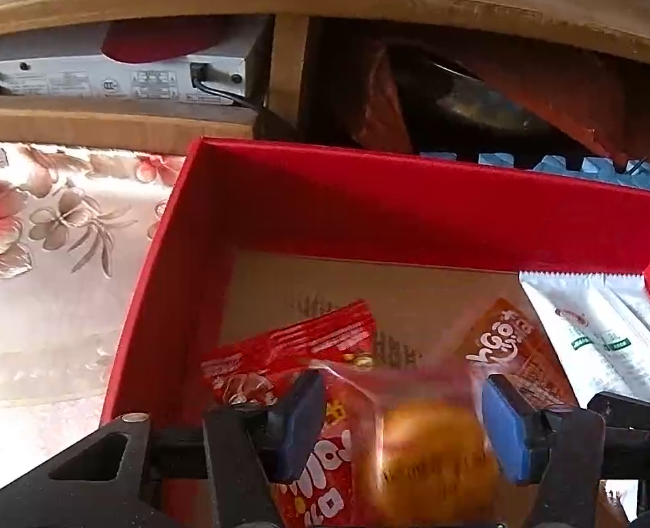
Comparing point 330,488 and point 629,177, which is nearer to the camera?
point 330,488

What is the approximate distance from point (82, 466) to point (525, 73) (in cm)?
38.3

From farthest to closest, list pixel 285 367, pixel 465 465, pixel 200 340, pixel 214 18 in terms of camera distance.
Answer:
1. pixel 214 18
2. pixel 200 340
3. pixel 285 367
4. pixel 465 465

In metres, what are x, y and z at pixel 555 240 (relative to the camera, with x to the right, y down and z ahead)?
(0.129, -0.014, 0.267)

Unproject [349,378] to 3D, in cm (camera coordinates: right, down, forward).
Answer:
(0.9, 4.4, 19.2)

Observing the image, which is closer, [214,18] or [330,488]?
[330,488]

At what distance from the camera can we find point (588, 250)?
0.887 ft

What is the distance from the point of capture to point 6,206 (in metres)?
0.294

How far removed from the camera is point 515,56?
353 millimetres

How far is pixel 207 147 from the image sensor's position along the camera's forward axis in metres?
0.240

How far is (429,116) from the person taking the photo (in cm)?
39.9

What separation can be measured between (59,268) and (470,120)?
332 mm

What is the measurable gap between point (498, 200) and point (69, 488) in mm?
233

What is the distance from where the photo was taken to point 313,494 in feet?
0.610

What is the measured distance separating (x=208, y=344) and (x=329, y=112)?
0.201 meters

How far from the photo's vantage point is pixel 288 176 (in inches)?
9.82

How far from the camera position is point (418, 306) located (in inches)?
10.52

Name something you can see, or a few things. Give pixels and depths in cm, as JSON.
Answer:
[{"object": "red box", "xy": [409, 211], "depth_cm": 25.9}]
